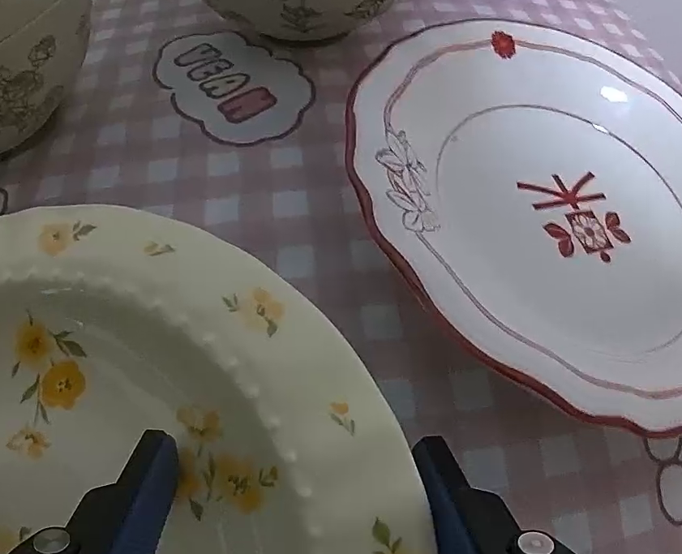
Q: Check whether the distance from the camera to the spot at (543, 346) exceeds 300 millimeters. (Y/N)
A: N
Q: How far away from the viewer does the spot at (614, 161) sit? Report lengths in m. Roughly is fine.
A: around 0.19 meters
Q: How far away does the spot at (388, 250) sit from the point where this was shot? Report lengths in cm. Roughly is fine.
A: around 12 centimeters
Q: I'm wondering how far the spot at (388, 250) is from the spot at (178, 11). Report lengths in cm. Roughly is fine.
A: around 22 centimeters
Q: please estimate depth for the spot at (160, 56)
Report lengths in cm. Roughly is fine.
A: around 22 centimeters
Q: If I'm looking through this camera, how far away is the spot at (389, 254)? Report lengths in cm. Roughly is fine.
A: around 12 centimeters
